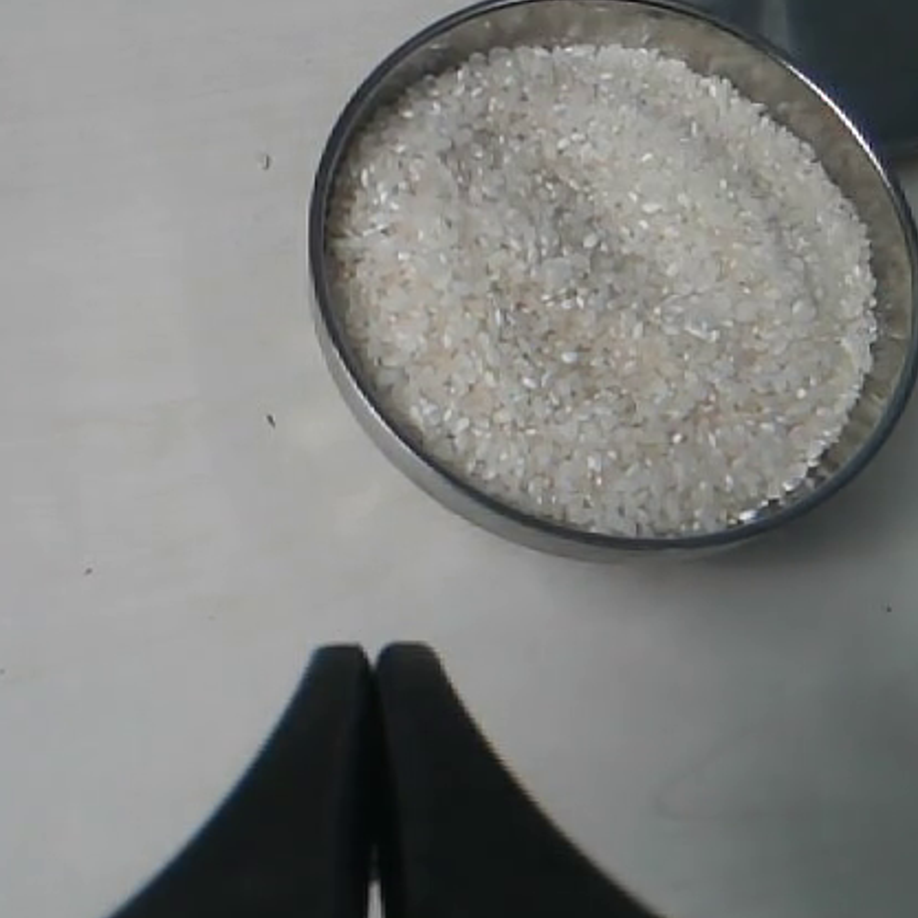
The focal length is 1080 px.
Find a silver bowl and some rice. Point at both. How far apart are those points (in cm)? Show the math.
Silver bowl: at (562, 16), depth ≈ 26.5 cm
Rice: at (599, 269), depth ≈ 24.8 cm
Offset in the image plane ≈ 6.4 cm
Depth offset = 26.5 - 24.8 = 1.7 cm
Distance = sqrt(offset in the image plane^2 + depth offset^2) = sqrt(6.4^2 + 1.7^2) = 6.6 cm
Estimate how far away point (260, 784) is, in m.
0.086
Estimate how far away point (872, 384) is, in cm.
24.7
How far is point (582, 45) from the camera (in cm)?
27.1
